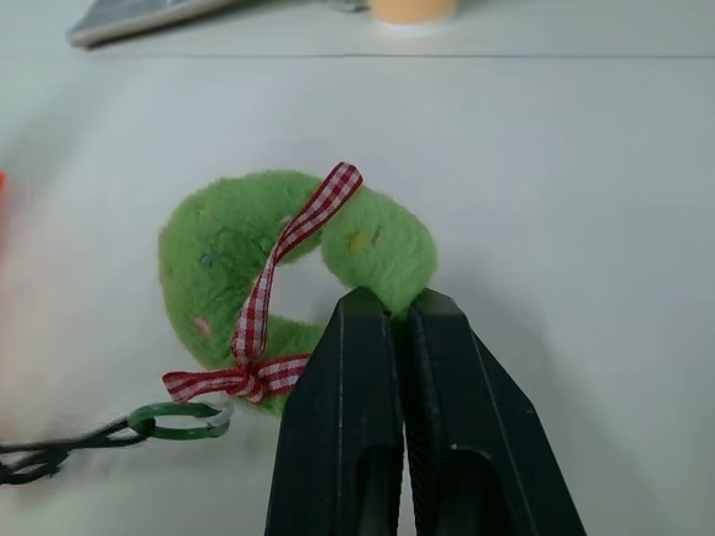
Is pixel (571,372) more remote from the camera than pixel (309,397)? Yes.
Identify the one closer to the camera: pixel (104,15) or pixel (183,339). Pixel (183,339).
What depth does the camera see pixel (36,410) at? 15.0 cm.
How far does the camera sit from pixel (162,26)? 35.7 cm.
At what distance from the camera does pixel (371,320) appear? 7.8 cm.
